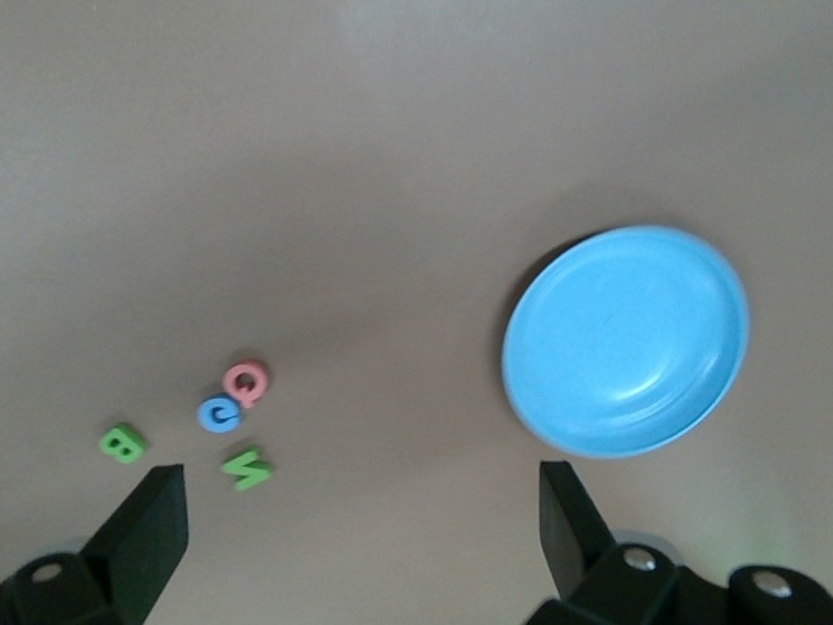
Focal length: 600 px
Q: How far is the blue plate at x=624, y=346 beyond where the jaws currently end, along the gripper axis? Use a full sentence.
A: Counting only the direction the gripper points, the blue plate at x=624, y=346 is ahead of the jaw tips by 0.326 meters.
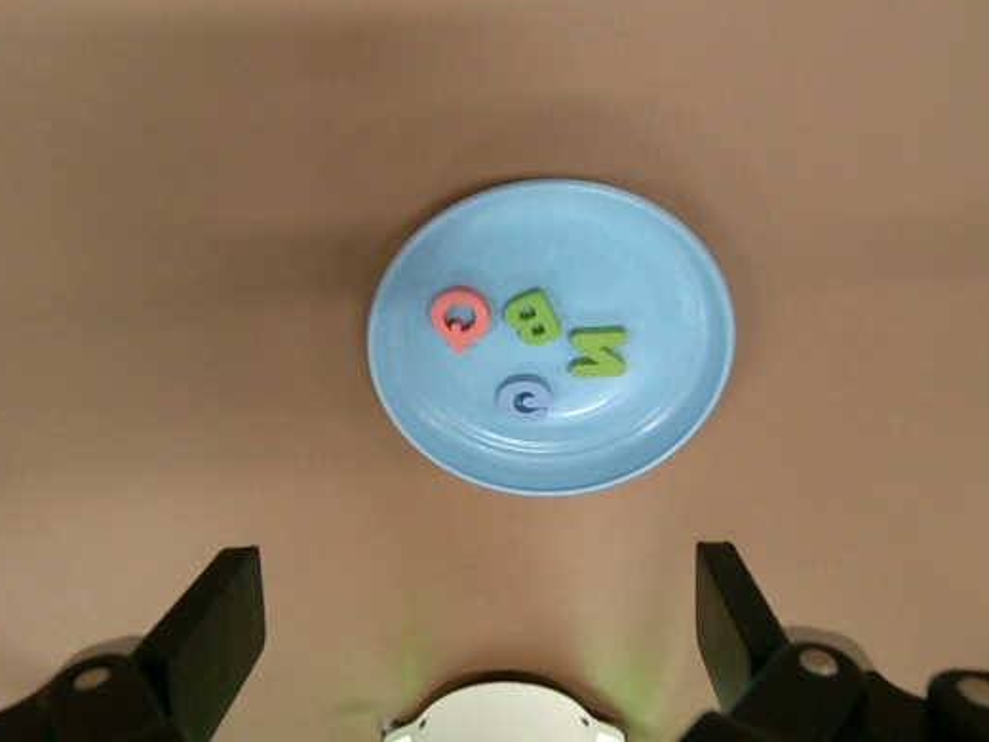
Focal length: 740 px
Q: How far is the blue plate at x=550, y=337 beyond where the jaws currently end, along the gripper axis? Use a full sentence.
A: Counting only the direction the gripper points, the blue plate at x=550, y=337 is ahead of the jaw tips by 0.250 meters.
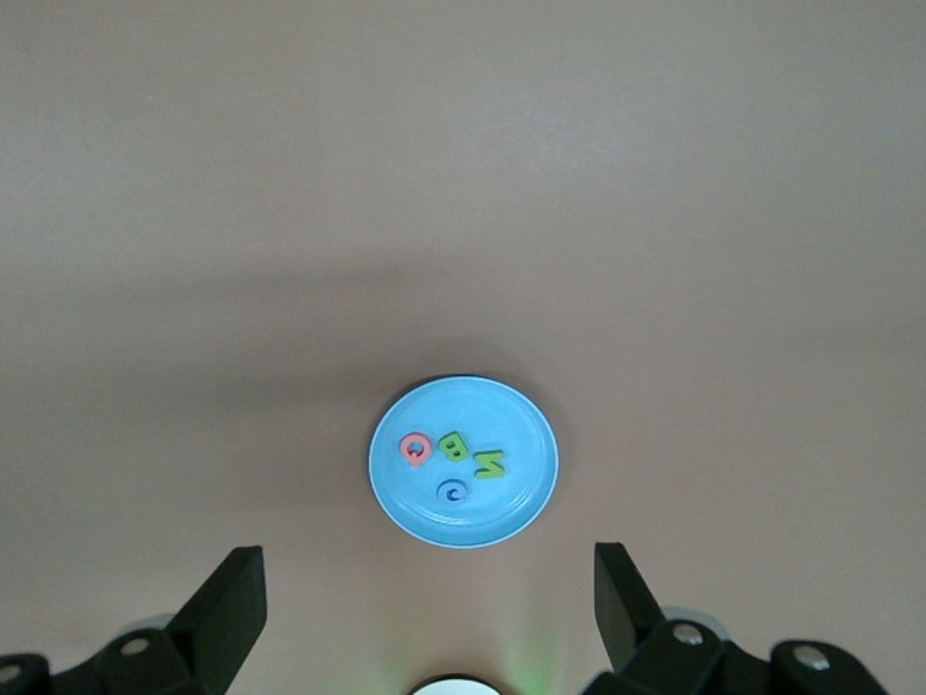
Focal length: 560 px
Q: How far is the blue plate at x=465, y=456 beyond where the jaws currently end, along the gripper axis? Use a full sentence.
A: Counting only the direction the gripper points, the blue plate at x=465, y=456 is ahead of the jaw tips by 0.425 meters.
